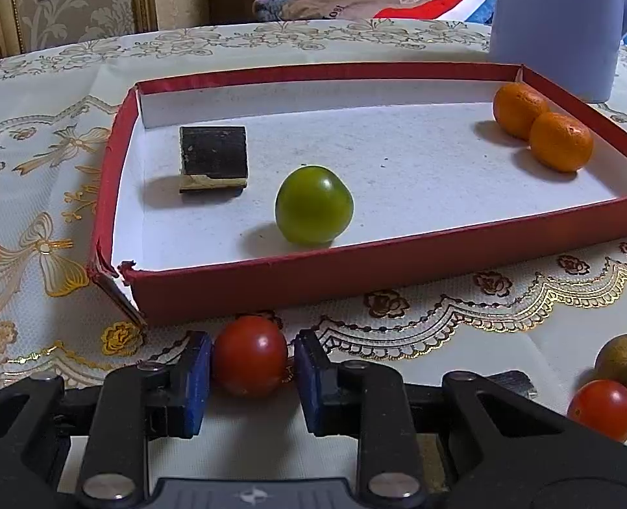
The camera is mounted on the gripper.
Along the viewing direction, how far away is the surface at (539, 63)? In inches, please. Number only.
16.8

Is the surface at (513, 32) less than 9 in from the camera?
no

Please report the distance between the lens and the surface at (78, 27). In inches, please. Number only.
31.8

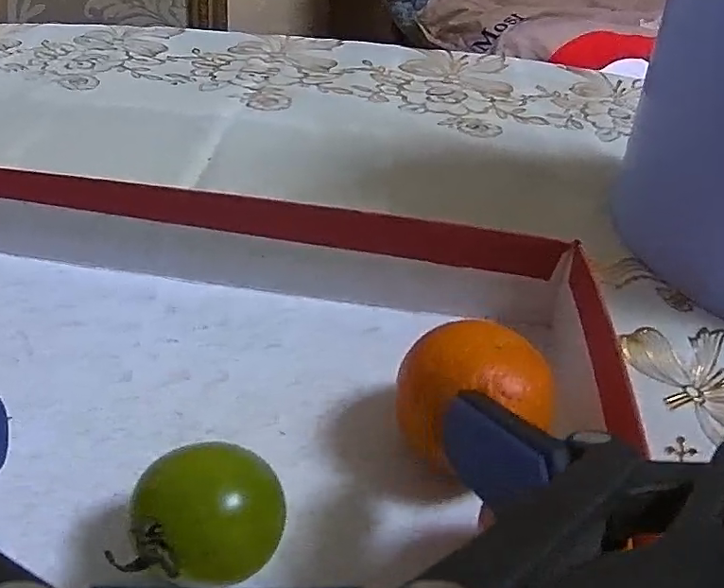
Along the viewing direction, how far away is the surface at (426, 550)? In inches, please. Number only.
6.7

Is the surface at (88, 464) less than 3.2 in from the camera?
no

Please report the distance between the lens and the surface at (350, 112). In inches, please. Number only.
15.3

